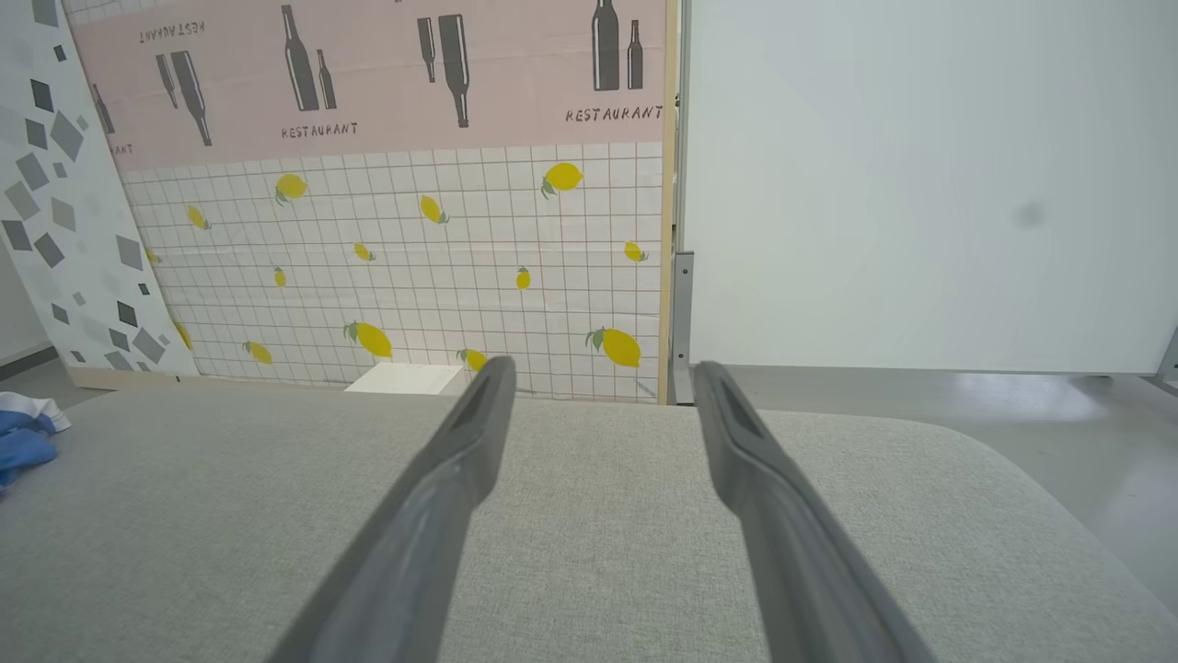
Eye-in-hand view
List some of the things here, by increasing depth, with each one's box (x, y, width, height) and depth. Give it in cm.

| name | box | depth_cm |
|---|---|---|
| white board | [685, 0, 493, 374] | 91.3 |
| white board | [345, 362, 121, 33] | 102.7 |

